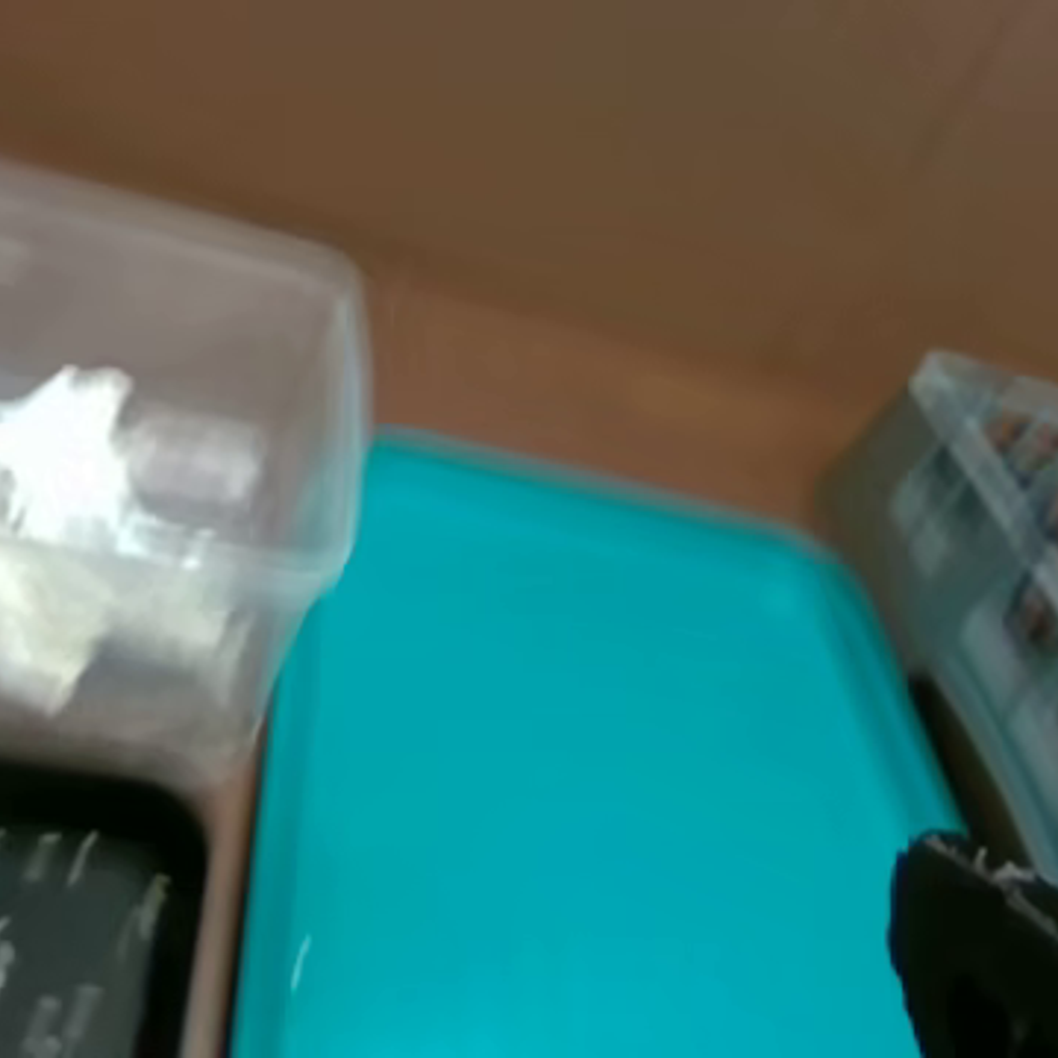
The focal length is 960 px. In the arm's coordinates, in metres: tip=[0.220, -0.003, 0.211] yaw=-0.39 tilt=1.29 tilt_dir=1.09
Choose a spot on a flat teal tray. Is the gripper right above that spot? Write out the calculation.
Flat teal tray: at (586, 768)
Where the gripper would land: below the image
Offset right in the image ≈ 0.140 m
Offset up in the image ≈ 0.177 m
Image right, in the arm's axes = (cos(yaw), sin(yaw)) = (cos(-0.39), sin(-0.39)) = (0.925, -0.380)
Image up, in the arm's axes = (-sin(yaw), cos(yaw)) = (0.380, 0.925)
Move = offset right · image right + offset up · image up = 0.140 · (0.925, -0.380) + 0.177 · (0.380, 0.925) = (0.197, 0.111) m
Goal = tip + move = (0.220, -0.003) + (0.197, 0.111) = (0.417, 0.108) m
Length of the move = √(0.197² + 0.111²) = 0.226 m
Lined up (within 0.02 m)? 0.226 ≥ 0.02, so no
